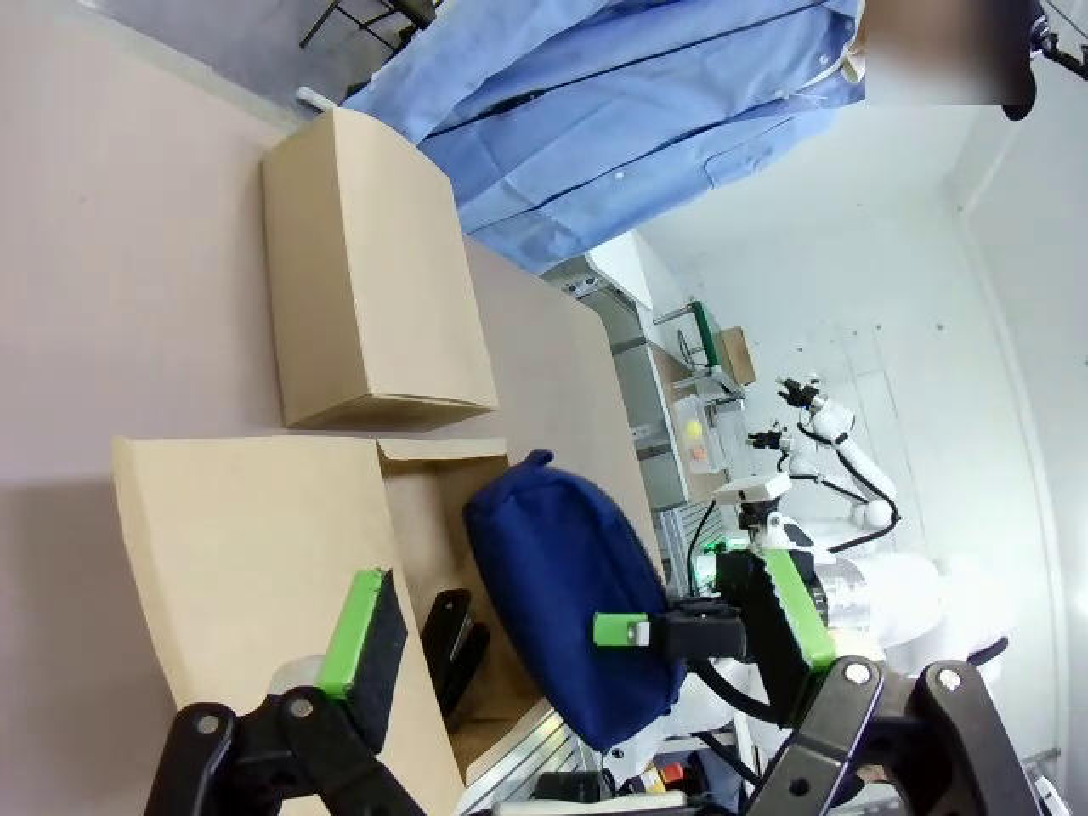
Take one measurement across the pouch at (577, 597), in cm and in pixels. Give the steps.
Real size ≈ 11.4 cm
Edges: (509, 636), (648, 557)
Size in the image = √((648 - 509)² + (636 - 557)²) = 160 px
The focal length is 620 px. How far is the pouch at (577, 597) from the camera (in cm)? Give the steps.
Distance = focal length · real size / size in the image = 620 · 11.4 / 160 = 44.2 cm
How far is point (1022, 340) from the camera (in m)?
2.618
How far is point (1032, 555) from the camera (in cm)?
249.4
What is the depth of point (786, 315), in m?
3.371
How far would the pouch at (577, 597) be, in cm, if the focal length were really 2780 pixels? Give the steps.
Distance = focal length · real size / size in the image = 2780 · 11.4 / 160 = 198.1 cm
